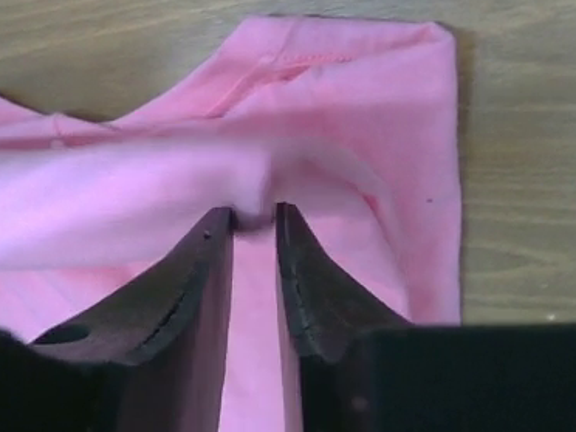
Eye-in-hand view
Which way is the cloth at (20, 214) from the fingertips, left or right, and how far?
=> left 8.3 centimeters
how much further does the gripper need to advance to be level with the cloth at (20, 214)
=> 3.7 centimeters
